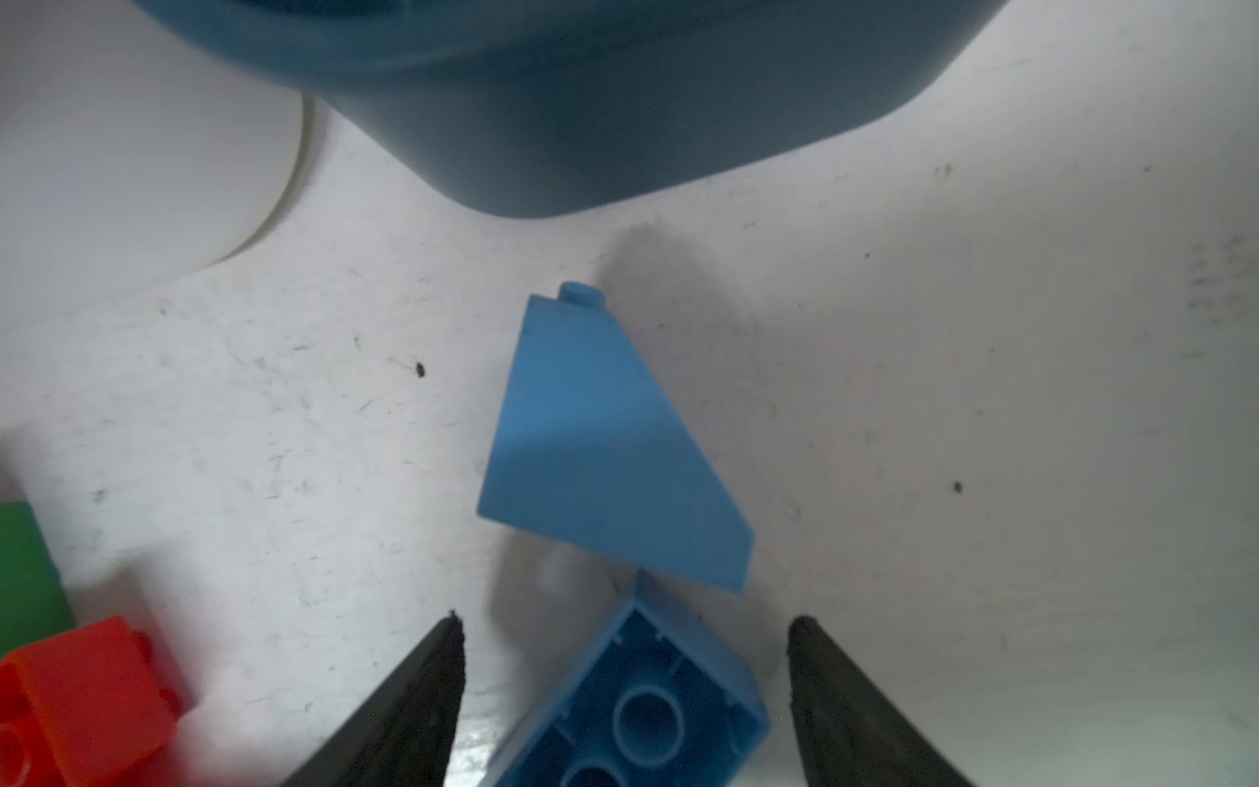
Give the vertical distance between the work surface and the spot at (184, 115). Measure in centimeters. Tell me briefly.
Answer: The spot at (184, 115) is 3.4 cm above the work surface.
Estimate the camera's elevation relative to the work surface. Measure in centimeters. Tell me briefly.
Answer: The lens's height over the work surface is 10.7 cm.
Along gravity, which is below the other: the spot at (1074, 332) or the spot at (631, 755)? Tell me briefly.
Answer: The one that's lower is the spot at (1074, 332).
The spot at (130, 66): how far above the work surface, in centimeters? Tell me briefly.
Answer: Relative to the work surface, the height of the spot at (130, 66) is 4.5 cm.
